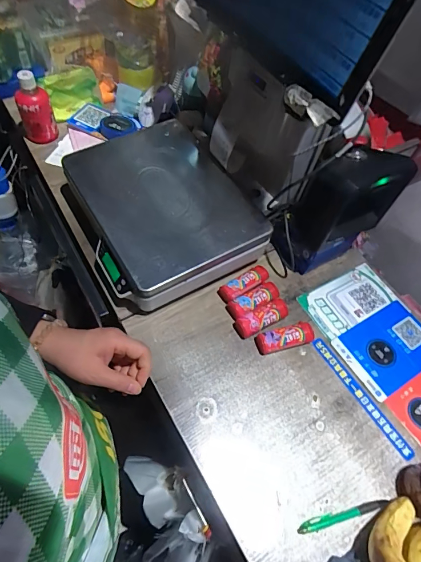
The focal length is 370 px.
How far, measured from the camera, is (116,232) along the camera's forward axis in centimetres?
60.3

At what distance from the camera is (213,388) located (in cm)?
57.7

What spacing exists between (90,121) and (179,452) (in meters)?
0.892

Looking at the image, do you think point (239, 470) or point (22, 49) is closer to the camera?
point (239, 470)

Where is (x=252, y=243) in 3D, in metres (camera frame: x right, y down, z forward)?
(0.071, -0.064, 0.633)

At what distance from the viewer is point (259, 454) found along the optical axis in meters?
0.535

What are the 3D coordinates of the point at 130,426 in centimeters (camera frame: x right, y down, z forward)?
(-23.6, 42.7, 104.9)

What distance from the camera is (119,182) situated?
0.665 meters

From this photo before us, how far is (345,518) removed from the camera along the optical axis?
1.638 feet

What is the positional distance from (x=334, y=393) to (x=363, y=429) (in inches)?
2.57

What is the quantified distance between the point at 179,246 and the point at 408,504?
49.0 cm

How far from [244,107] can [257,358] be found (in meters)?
0.437

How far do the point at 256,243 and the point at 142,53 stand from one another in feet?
1.873

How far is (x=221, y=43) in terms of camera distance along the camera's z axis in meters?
0.719

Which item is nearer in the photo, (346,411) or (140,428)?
(346,411)

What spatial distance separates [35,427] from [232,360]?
1.301 ft

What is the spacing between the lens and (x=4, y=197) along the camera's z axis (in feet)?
3.446

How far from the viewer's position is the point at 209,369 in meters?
0.595

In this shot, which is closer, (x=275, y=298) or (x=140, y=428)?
(x=275, y=298)

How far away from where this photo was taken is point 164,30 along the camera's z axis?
93.6 cm

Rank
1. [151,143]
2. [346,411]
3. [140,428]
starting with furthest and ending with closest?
[140,428] → [151,143] → [346,411]

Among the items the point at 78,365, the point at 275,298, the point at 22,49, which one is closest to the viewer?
the point at 78,365

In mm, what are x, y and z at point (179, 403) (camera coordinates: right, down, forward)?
(-49, 190, 556)
